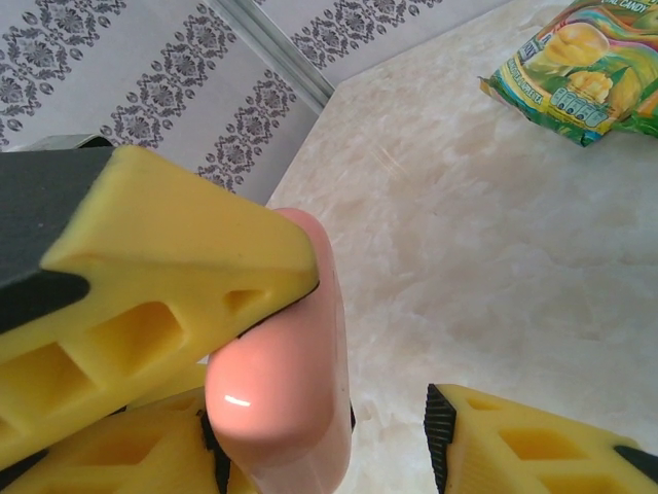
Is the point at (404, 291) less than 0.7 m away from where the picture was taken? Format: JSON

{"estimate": true}

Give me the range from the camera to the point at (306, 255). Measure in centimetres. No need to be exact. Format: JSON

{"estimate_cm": 7}

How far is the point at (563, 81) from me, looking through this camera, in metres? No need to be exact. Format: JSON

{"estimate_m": 0.27}

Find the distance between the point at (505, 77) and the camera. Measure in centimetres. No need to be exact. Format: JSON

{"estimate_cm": 32}

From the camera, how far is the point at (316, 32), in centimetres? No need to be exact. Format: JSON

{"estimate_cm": 61}

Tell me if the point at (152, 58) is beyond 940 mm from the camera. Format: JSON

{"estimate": false}

